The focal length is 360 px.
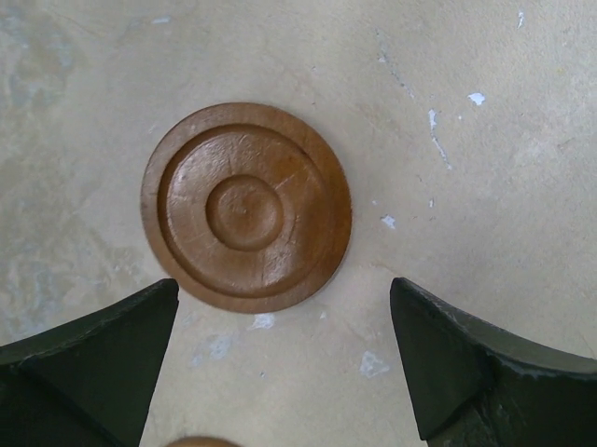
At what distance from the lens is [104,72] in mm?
185

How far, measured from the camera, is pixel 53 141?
0.196 m

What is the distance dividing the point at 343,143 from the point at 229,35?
76mm

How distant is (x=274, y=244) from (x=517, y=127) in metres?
0.131

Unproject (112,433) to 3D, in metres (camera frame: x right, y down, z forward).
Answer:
(-0.052, 0.056, 0.097)

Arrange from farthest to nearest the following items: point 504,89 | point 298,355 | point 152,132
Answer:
point 298,355
point 152,132
point 504,89

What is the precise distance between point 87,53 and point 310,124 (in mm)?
120

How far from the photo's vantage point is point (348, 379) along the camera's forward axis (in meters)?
0.211

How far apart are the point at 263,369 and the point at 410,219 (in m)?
0.123

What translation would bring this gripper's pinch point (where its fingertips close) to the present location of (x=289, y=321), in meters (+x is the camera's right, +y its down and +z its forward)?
(0.000, 0.029, 0.058)

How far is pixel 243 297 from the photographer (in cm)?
19.9

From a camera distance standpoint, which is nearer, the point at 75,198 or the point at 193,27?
the point at 193,27

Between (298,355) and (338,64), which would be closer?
(338,64)

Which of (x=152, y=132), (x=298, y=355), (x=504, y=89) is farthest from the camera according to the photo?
(x=298, y=355)

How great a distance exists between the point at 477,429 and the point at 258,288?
0.135 metres

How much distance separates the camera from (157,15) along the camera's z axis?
0.176m

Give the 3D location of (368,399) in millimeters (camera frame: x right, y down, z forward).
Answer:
(39, 103, 213)

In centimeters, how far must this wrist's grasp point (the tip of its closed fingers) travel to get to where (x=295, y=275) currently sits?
4.3

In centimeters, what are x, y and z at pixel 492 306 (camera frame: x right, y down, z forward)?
(10.1, 4.3, 19.1)

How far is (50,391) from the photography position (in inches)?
2.89

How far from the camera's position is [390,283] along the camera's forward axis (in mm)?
195

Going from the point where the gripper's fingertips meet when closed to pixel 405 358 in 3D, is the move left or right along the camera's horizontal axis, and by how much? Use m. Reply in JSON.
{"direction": "right", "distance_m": 0.045}

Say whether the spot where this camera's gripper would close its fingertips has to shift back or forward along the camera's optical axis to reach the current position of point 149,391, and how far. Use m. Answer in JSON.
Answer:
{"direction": "back", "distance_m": 0.027}

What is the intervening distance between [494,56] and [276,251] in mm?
139

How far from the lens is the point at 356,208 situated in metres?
0.187

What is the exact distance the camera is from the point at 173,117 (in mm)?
187

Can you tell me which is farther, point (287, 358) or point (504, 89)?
point (287, 358)
